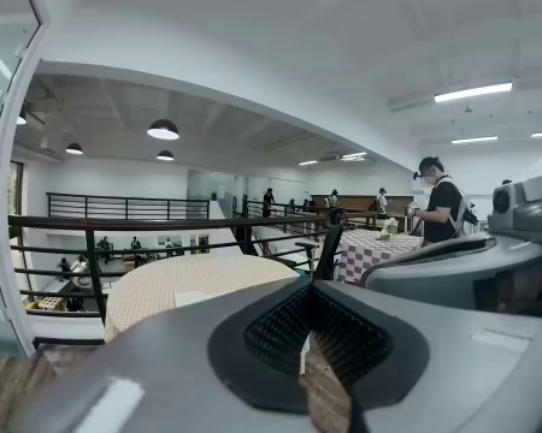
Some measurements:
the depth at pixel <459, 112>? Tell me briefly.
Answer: 2.64 meters.
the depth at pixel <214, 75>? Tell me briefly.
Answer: 1.48 meters.
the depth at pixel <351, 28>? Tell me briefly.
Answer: 1.69 meters.
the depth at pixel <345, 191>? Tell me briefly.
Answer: 7.03 meters.
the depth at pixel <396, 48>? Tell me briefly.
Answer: 1.77 meters.
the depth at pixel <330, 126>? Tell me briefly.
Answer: 2.35 meters.
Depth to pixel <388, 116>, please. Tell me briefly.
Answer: About 3.43 meters from the camera.
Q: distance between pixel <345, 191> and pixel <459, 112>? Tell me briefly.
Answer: Close to 5.02 meters.
